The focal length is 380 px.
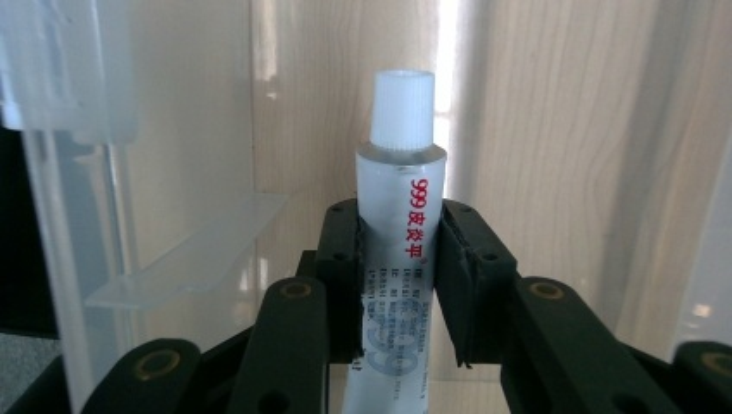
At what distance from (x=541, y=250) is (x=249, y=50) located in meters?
0.158

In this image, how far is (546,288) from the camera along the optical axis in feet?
0.238

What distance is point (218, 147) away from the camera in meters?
0.162

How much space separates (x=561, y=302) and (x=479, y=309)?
1.6 centimetres

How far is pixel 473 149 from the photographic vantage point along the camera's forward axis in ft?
0.540

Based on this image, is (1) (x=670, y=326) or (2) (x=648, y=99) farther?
(1) (x=670, y=326)

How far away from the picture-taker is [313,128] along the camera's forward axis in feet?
0.528

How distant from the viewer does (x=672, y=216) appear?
0.174 meters

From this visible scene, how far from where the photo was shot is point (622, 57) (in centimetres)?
15.8

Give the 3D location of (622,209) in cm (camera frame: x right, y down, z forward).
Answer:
(11.9, 0.1, 17.3)

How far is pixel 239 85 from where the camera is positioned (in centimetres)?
15.7

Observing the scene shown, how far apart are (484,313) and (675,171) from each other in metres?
0.154

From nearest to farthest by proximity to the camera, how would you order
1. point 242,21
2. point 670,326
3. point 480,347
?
point 480,347, point 242,21, point 670,326

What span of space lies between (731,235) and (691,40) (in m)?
0.094

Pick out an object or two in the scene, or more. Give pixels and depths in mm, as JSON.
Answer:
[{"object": "thin shelf-like ledge", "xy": [185, 250], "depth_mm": 173}]

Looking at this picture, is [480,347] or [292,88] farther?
[292,88]

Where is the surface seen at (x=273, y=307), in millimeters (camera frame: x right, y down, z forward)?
(-16, 18, 67)

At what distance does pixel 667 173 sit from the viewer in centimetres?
17.0
